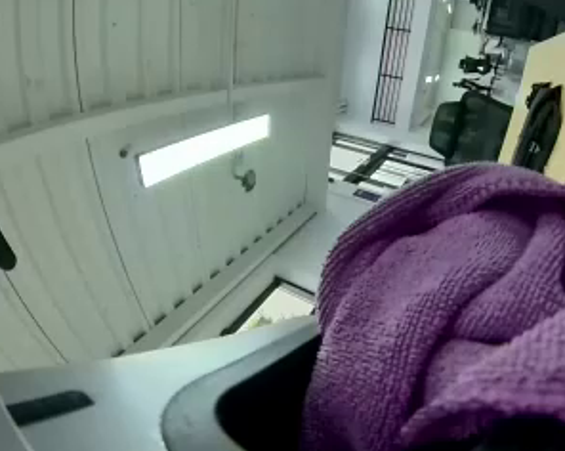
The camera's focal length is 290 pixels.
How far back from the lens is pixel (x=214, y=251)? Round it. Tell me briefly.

Its depth is about 3.1 m.

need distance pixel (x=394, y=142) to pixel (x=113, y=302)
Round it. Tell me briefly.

I get 4.4 m.

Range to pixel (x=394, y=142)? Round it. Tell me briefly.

Approximately 4.5 m.

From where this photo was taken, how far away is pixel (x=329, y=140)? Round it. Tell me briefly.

Close to 3.7 m.

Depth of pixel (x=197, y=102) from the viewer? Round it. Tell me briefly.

Approximately 2.0 m.

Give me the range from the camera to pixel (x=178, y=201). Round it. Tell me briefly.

About 2.5 m.

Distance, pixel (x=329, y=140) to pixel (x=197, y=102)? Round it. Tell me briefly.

I'd say 2.1 m.

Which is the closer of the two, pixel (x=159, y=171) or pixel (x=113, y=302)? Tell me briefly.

It's pixel (x=159, y=171).

